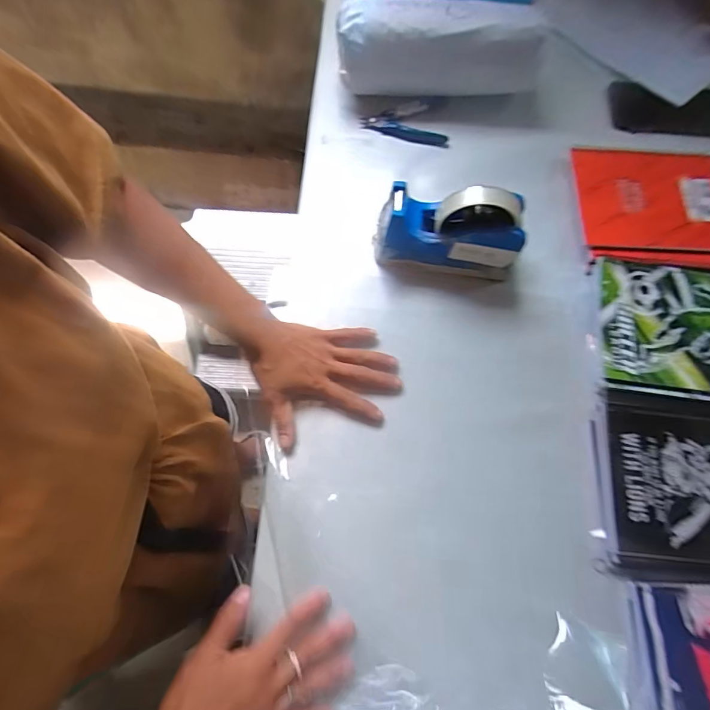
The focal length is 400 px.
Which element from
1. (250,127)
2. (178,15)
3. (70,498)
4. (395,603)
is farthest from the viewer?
(250,127)

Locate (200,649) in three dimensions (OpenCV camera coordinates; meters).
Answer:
(-0.121, 0.231, 0.316)

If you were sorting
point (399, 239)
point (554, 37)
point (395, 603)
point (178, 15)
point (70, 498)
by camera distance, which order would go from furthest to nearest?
point (178, 15)
point (554, 37)
point (399, 239)
point (395, 603)
point (70, 498)

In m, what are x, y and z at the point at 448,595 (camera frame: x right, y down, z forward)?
(0.092, 0.236, 0.396)

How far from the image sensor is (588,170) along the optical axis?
20.67 inches

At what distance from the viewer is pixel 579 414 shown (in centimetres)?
43.8

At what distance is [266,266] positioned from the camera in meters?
0.916

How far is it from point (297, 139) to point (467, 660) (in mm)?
1252

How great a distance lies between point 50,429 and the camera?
0.691 ft

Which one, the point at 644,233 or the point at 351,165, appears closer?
the point at 644,233

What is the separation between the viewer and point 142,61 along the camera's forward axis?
1.055 metres

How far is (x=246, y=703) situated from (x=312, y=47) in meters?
1.181

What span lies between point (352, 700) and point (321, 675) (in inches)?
1.51

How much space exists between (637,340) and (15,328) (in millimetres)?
545

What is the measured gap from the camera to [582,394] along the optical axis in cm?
44.3

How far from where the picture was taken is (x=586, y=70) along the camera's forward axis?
0.549 metres

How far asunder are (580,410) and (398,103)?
0.456 m

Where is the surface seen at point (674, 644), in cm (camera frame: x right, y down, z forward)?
(29.1, 26.4, 36.8)

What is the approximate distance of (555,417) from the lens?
1.441ft

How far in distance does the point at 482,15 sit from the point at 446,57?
0.195 ft

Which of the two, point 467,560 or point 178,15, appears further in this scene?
point 178,15

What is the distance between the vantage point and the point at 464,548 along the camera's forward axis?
1.342 feet

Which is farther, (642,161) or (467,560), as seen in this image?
(642,161)
